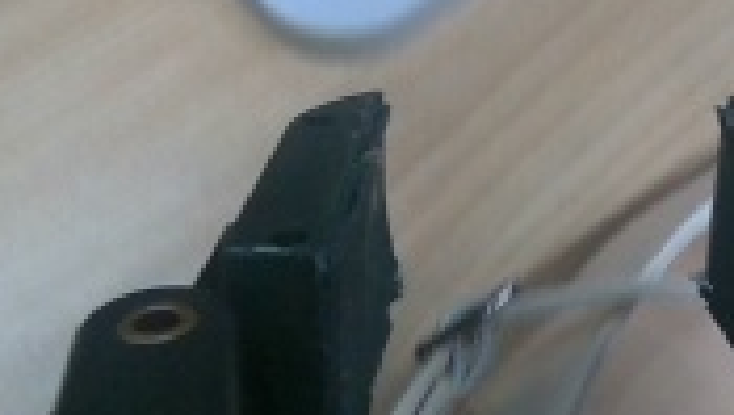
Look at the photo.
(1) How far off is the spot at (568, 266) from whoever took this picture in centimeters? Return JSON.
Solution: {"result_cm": 18.5}
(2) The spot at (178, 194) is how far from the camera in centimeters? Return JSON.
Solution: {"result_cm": 19.5}
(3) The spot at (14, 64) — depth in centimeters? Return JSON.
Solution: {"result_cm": 20.6}
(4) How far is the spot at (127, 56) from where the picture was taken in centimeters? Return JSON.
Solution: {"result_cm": 20.6}
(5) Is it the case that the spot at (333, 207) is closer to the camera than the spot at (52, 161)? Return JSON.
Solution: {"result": true}
